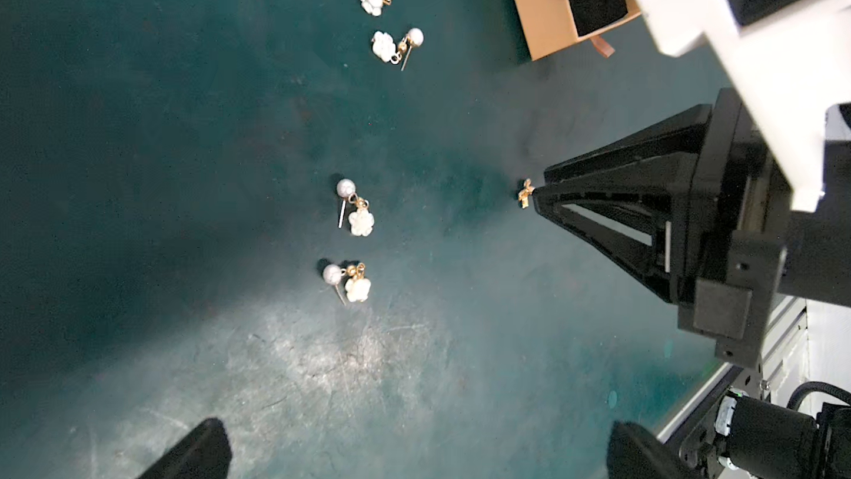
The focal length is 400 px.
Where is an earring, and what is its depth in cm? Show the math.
Position in the image: (361, 221)
Edge pixels: (354, 183), (357, 235)
Apparent size = sqrt((357 - 354)^2 + (235 - 183)^2) = 52 px
Physical size: about 2.1 cm
Depth = focal length * physical size / apparent size = 400 * 2.1 / 52 = 16.2 cm
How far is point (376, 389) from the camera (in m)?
0.179
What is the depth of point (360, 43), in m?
0.172
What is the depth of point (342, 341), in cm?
17.0
